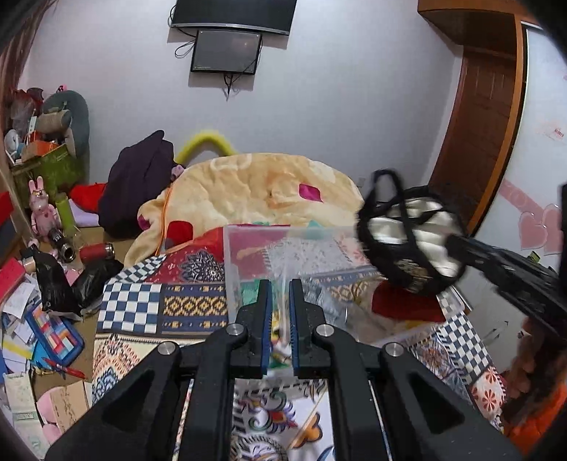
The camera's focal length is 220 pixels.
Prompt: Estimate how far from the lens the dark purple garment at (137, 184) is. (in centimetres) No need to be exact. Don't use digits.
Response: sixty-one centimetres

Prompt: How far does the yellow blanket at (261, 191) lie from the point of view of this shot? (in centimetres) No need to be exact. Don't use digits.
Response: seventy-two centimetres

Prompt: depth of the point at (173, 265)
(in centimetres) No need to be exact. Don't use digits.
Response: thirty-five centimetres

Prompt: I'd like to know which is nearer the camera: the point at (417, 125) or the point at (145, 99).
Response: the point at (145, 99)

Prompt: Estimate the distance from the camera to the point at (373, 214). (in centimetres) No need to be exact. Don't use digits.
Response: fifteen centimetres

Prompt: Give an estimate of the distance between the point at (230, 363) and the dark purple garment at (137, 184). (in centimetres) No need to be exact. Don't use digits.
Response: seventy-four centimetres

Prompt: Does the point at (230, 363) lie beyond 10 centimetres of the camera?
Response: no

